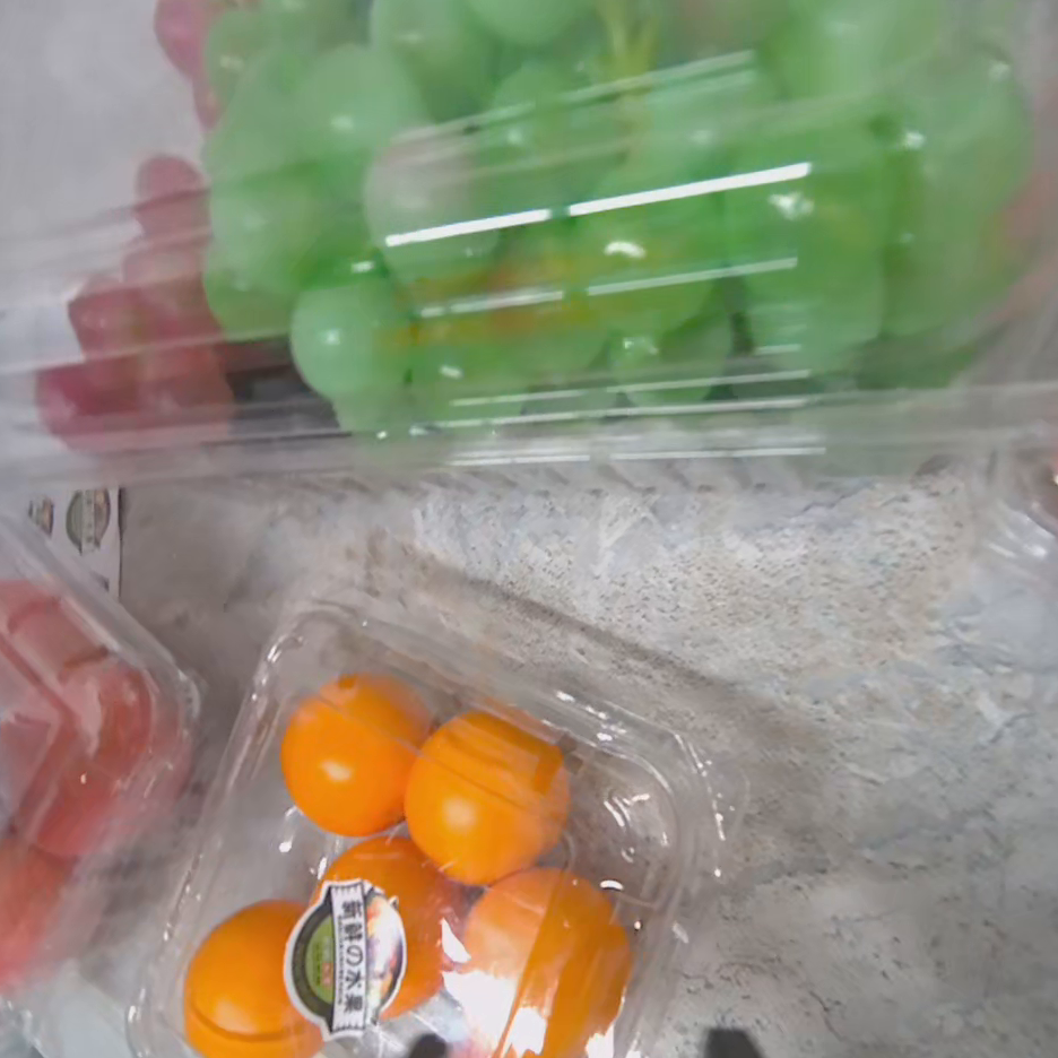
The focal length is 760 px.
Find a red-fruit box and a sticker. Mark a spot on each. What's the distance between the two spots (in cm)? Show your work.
Red-fruit box: at (31, 714), depth ≈ 17.7 cm
Sticker: at (347, 941), depth ≈ 15.0 cm
Difference across the image ≈ 9.1 cm
Depth difference = 17.7 − 15.0 = 2.7 cm
Total distance = √(difference across the image² + depth difference²) = √(9.1² + 2.7²) = 9.5 cm
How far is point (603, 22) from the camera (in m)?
0.109
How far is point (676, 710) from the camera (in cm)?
16.0
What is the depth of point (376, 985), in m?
0.150
